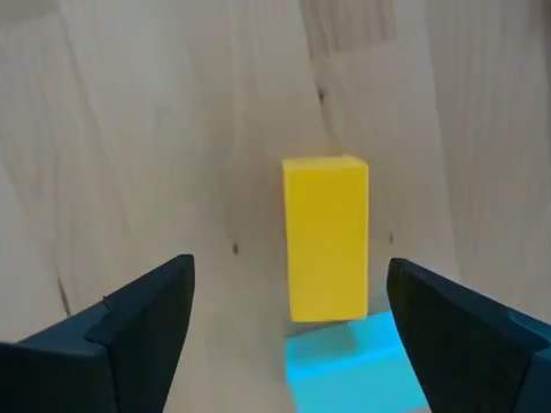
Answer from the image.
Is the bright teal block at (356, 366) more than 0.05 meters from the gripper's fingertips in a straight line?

yep

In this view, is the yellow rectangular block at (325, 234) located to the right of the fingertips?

yep

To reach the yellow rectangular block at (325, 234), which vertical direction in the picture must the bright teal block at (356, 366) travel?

up

